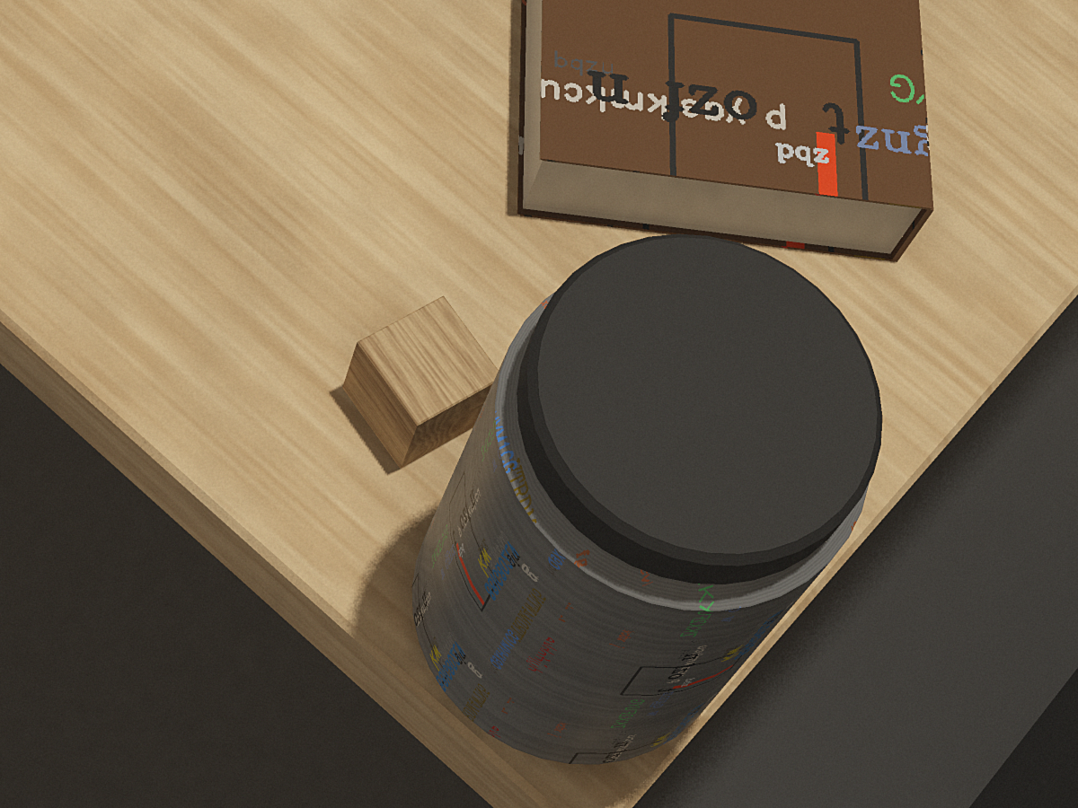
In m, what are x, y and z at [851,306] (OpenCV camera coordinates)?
(0.094, -0.029, 0.720)

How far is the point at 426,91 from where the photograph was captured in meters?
0.721

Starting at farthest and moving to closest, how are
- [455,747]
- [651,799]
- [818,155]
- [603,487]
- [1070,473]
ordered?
1. [1070,473]
2. [651,799]
3. [818,155]
4. [455,747]
5. [603,487]

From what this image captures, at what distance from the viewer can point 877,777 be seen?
1.627m

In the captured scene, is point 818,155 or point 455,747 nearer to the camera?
point 455,747

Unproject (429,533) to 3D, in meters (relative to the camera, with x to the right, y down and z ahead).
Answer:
(-0.028, 0.034, 0.626)

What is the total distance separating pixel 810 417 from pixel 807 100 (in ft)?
0.647

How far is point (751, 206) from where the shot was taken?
70.7 cm

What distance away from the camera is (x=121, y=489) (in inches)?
63.02

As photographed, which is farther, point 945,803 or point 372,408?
point 945,803

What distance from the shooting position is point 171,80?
2.308ft

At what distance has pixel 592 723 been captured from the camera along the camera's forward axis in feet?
1.975

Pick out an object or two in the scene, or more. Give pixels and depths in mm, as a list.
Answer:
- jar [644,496]: 519 mm

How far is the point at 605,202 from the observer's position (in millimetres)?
705

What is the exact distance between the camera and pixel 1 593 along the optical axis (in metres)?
1.551

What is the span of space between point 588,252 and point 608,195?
0.019 m

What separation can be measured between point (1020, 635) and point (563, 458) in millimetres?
1235

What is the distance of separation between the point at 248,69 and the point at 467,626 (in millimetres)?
204
